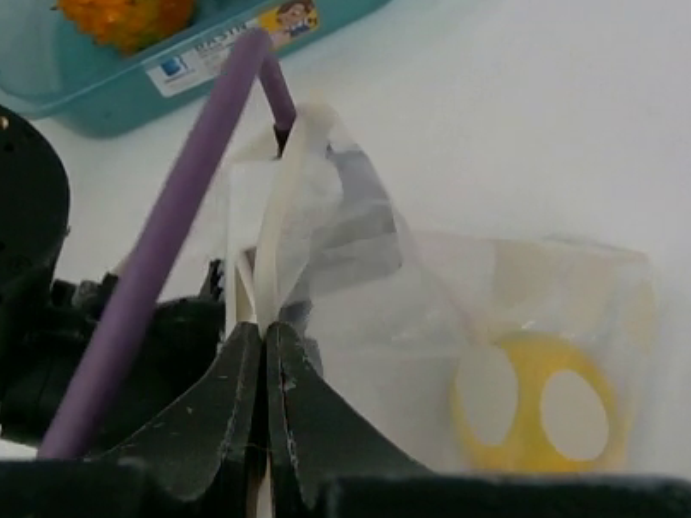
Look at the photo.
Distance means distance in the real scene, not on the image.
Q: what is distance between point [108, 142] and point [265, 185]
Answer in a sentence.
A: The straight-line distance between point [108, 142] and point [265, 185] is 37.7cm.
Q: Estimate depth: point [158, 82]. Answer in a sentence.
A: The distance from the camera to point [158, 82] comes out to 46.0cm.
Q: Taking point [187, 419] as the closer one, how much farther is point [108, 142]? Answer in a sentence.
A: The range offset of point [108, 142] beyond point [187, 419] is 42.1cm.
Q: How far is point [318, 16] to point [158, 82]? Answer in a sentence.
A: Point [318, 16] and point [158, 82] are 12.3cm apart.
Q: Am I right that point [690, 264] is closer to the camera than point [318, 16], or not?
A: yes
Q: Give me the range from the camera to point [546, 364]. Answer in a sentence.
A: The distance from the camera to point [546, 364] comes out to 35.1cm.
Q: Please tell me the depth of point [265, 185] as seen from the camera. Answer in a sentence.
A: Judging by eye, point [265, 185] is 17.8cm from the camera.
